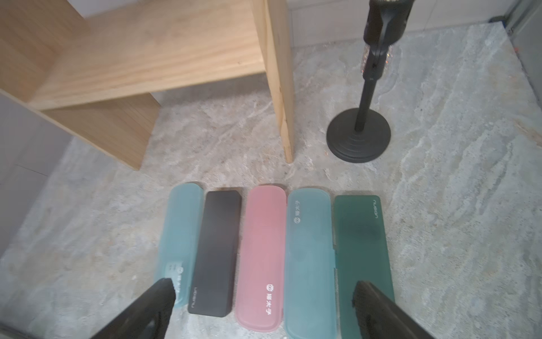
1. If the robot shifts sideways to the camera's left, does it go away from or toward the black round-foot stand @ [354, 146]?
away from
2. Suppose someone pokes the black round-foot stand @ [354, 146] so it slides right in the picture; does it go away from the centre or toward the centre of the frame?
away from the centre
